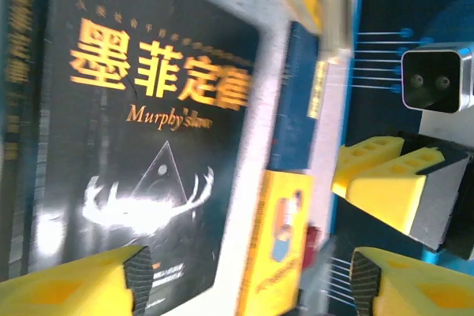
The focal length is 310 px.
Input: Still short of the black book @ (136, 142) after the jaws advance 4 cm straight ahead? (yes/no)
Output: yes
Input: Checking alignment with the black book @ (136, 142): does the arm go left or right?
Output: left
